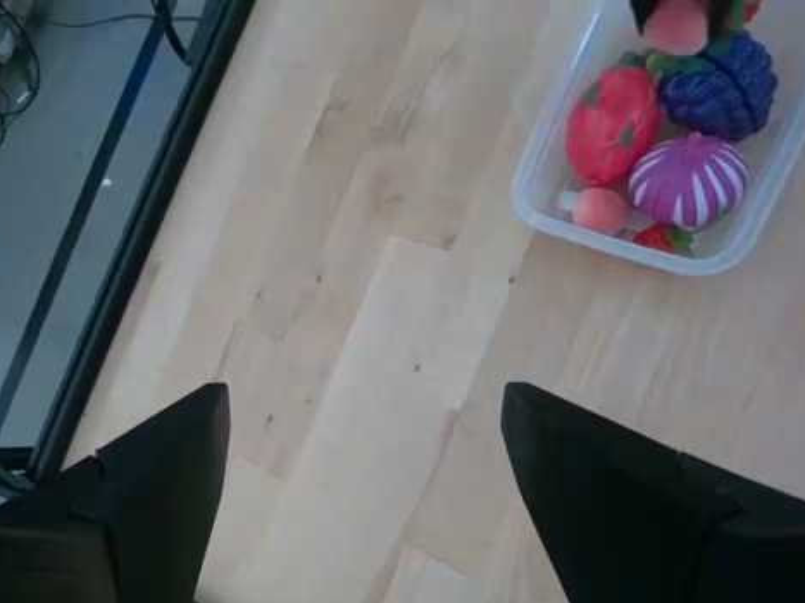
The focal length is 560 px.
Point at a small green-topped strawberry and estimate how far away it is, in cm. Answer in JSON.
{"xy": [662, 238], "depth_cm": 30.7}
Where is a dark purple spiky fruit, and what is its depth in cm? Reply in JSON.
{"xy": [719, 85], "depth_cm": 28.3}
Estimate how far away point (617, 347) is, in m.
0.330
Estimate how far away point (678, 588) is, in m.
0.063
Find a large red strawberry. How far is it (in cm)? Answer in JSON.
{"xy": [616, 114], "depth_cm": 30.8}
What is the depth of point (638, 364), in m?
0.324
